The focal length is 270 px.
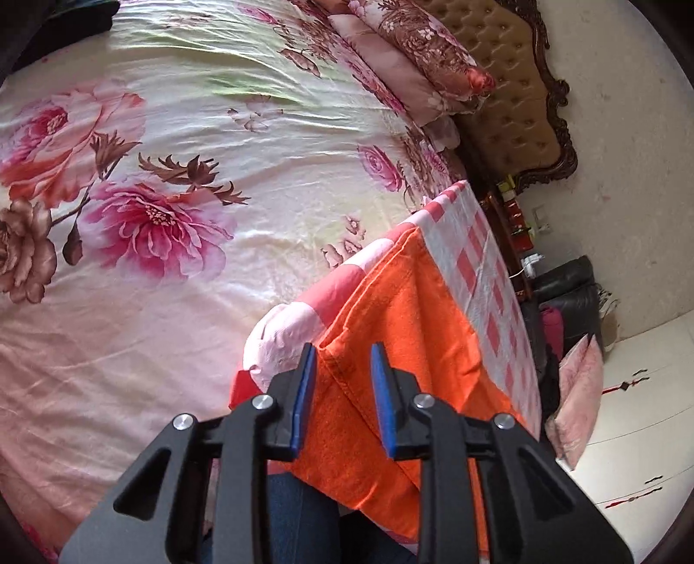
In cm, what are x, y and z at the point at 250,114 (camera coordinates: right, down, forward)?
(-14.4, -25.3, 32.4)

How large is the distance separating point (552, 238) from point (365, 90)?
1394 millimetres

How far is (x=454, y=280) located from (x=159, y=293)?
32.9 centimetres

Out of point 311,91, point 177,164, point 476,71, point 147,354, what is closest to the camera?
point 147,354

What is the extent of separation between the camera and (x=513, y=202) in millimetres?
1181

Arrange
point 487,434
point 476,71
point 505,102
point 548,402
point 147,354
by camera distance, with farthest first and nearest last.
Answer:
point 505,102 → point 548,402 → point 476,71 → point 147,354 → point 487,434

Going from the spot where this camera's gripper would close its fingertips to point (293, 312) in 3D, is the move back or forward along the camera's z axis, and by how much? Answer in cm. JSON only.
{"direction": "forward", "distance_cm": 2.1}

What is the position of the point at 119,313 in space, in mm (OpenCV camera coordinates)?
(-190, 25, 162)

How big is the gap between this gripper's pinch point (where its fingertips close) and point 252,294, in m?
0.17

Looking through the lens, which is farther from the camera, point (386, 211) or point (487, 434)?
point (386, 211)

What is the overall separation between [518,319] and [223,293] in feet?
2.20

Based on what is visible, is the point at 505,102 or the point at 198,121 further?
the point at 505,102

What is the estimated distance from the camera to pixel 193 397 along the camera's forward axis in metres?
0.19

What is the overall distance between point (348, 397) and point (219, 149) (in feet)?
1.02

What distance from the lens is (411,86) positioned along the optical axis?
797 millimetres

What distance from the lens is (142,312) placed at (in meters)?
0.18

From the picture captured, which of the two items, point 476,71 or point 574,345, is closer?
point 476,71

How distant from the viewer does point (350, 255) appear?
0.39m

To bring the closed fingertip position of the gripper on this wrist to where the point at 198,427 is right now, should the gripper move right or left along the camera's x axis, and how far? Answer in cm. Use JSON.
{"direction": "left", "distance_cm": 4.4}

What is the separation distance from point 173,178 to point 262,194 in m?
0.11

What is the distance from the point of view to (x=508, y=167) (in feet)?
3.88

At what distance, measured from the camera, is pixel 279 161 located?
34.2 cm

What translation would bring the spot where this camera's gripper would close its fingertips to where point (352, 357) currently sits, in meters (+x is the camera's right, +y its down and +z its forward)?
(0.004, 0.010, 0.028)

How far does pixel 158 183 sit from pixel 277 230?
15.4 cm

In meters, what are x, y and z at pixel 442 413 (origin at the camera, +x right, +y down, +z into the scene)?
(0.027, 0.038, 0.068)

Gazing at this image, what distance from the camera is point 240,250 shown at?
10.57 inches

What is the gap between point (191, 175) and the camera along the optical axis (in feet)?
0.80
